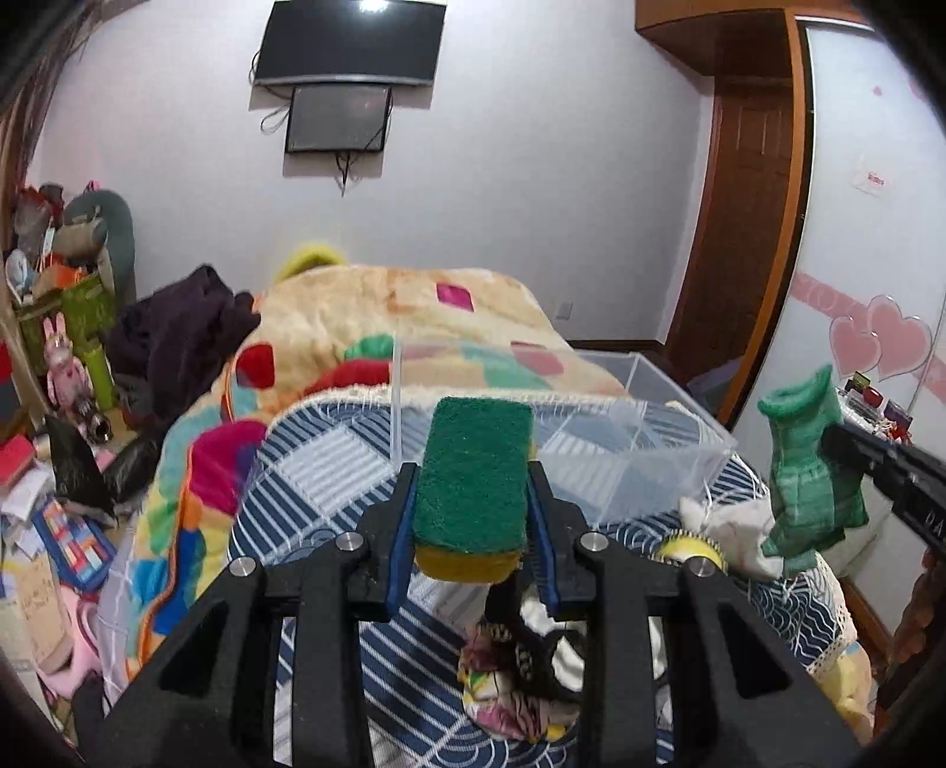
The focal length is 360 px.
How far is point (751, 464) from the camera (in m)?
1.122
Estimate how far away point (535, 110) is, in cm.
131.4
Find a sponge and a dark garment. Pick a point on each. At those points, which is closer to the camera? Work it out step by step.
Sponge: at (474, 473), depth ≈ 10.7 cm
Dark garment: at (175, 339), depth ≈ 50.4 cm
Depths: 10.7 < 50.4
Answer: sponge
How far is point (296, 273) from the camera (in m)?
1.359
